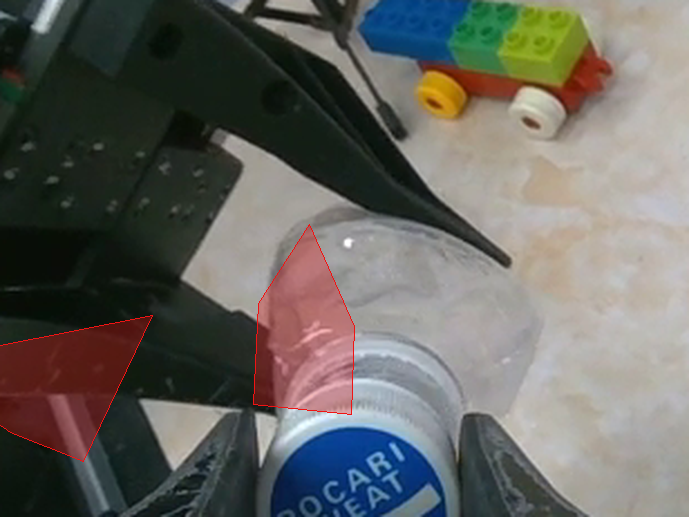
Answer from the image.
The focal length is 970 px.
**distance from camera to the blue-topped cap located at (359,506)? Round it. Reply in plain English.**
Measured from the camera, the blue-topped cap located at (359,506) is 0.13 m away.

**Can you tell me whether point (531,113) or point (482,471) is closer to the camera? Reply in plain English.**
The nearer to the camera, of point (531,113) and point (482,471), is point (482,471).

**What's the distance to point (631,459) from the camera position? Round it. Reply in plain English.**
From where the picture was taken, point (631,459) is about 0.39 m away.

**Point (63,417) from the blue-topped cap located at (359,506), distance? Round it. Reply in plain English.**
Measured in 3D, the distance from point (63,417) to the blue-topped cap located at (359,506) is 0.46 m.

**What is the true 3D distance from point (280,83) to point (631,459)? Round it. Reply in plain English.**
As the crow flies, point (280,83) to point (631,459) is 0.25 m.

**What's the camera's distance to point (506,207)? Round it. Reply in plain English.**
From where the picture was taken, point (506,207) is about 0.49 m away.

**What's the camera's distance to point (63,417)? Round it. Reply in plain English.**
The z-distance from the camera to point (63,417) is 0.56 m.

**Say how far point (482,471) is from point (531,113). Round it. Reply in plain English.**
distance from point (482,471) to point (531,113) is roughly 0.39 m

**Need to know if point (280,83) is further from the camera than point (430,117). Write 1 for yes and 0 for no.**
0

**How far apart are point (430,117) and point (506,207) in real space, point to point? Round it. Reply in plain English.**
distance from point (430,117) to point (506,207) is roughly 0.09 m

